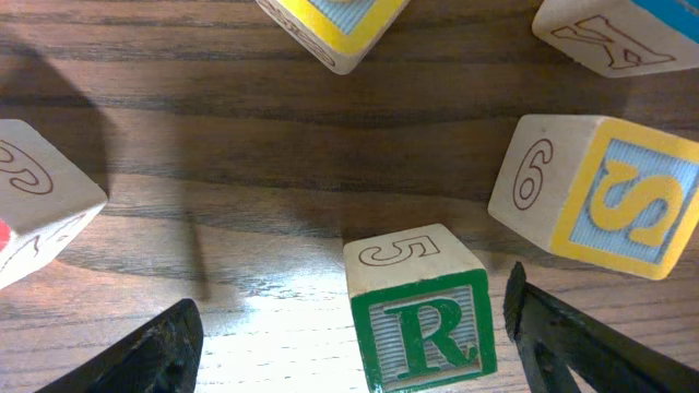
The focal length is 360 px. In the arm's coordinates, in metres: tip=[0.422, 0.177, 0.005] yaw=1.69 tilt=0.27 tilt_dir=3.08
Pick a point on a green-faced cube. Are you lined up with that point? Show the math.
Green-faced cube: pixel (416, 274)
Where the gripper would land: (343, 303)
Error right in the image ≈ 0.016 m
Error up in the image ≈ 0.020 m
Image right, in the arm's axes = (cos(yaw), sin(yaw)) = (cos(1.69), sin(1.69)) = (-0.119, 0.993)
Image up, in the arm's axes = (-sin(yaw), cos(yaw)) = (-0.993, -0.119)
Move = error right * image right + error up * image up = 0.016 * (-0.119, 0.993) + 0.020 * (-0.993, -0.119) = (-0.022, 0.014) m
Target = tip + move = (0.422, 0.177) + (-0.022, 0.014) = (0.400, 0.191) m
Distance to move = sqrt((-0.022)^2 + 0.014^2) = 0.026 m
Lined up (within 0.02 m)? 0.026 >= 0.02, so no
